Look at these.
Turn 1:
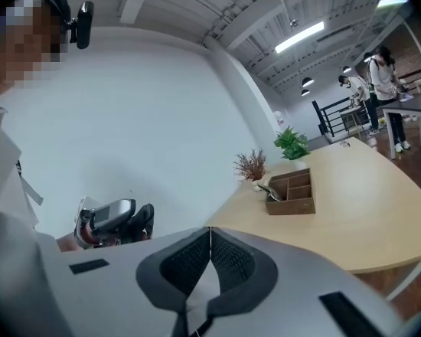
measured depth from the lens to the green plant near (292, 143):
62.2 cm
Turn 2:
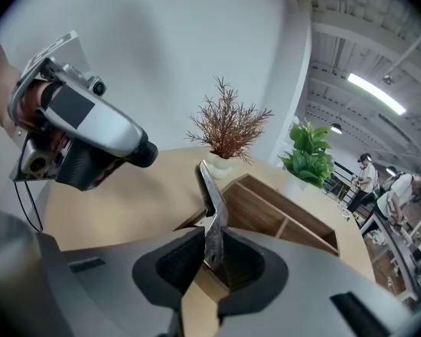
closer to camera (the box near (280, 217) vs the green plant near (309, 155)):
The box
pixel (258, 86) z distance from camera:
86.9 cm
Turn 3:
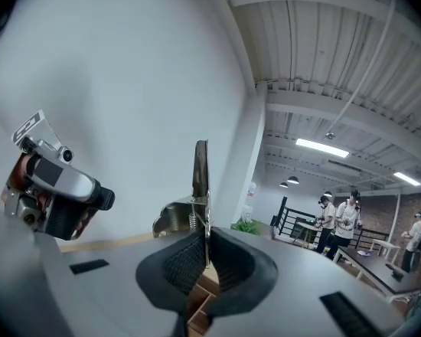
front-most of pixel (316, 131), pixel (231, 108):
Pixel (231, 108)
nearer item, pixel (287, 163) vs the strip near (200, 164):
The strip near (200, 164)
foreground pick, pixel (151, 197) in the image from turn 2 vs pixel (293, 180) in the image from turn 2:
Pixel (151, 197) in the image from turn 2
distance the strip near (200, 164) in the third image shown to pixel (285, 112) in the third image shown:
291.7 cm
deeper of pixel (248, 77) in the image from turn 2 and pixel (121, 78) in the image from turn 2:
Pixel (248, 77) in the image from turn 2
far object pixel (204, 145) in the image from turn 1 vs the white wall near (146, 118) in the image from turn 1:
Pixel (204, 145) in the image from turn 1
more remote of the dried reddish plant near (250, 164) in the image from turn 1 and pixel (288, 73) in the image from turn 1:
Pixel (288, 73) in the image from turn 1
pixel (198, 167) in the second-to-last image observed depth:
13.9 cm
